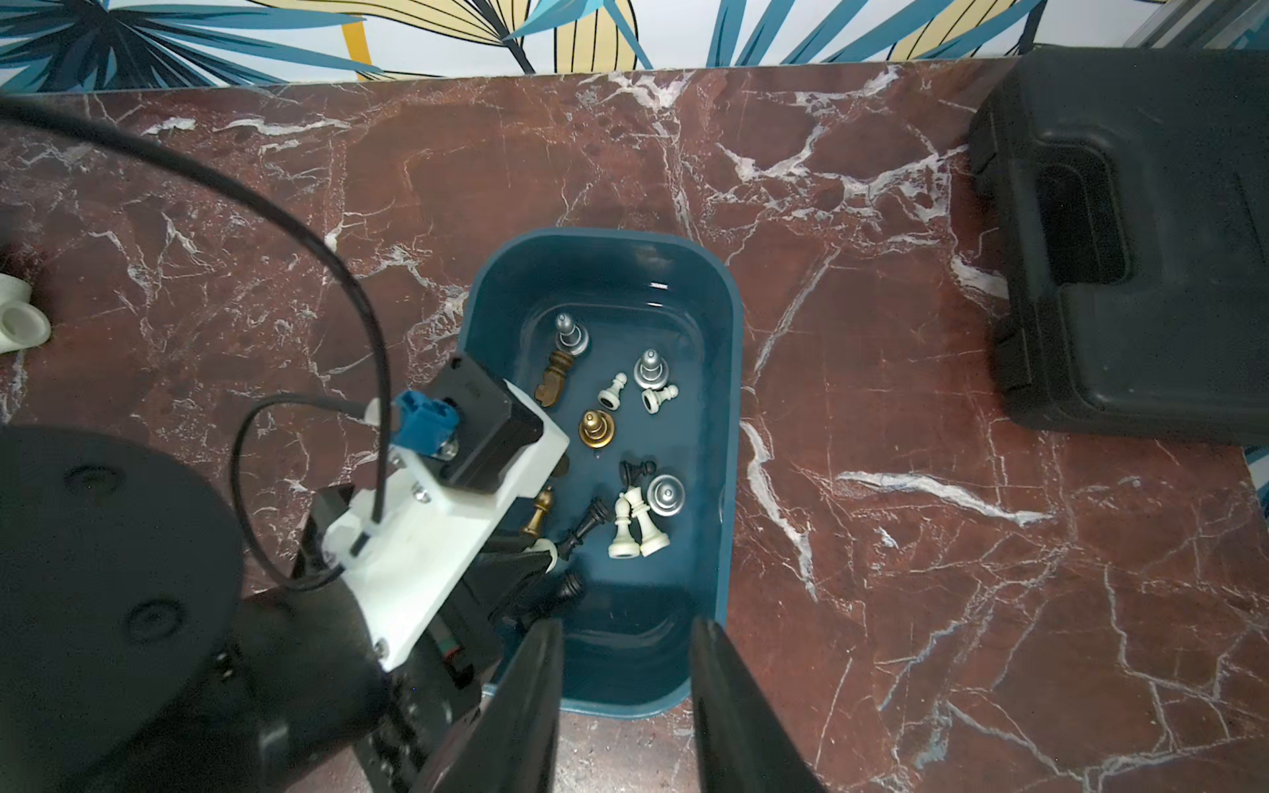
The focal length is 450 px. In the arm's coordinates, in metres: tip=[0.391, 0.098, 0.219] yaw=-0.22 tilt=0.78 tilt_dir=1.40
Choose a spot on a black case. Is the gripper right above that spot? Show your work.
Black case: pixel (1117, 141)
Where the gripper would land: (640, 580)
Gap right in the picture ≈ 0.292 m
Gap up in the picture ≈ 0.239 m
Picture right, in the arm's axes = (cos(yaw), sin(yaw)) = (cos(-0.22), sin(-0.22)) = (0.976, -0.218)
Picture up, in the arm's axes = (-sin(yaw), cos(yaw)) = (0.218, 0.976)
Move = gap right * picture right + gap up * picture up = 0.292 * (0.976, -0.218) + 0.239 * (0.218, 0.976) = (0.337, 0.170) m
New position = tip + move = (0.391, 0.098) + (0.337, 0.170) = (0.728, 0.268) m
Length of the move = sqrt(0.337^2 + 0.170^2) = 0.377 m
Lined up (within 0.02 m)? 0.377 >= 0.02, so no
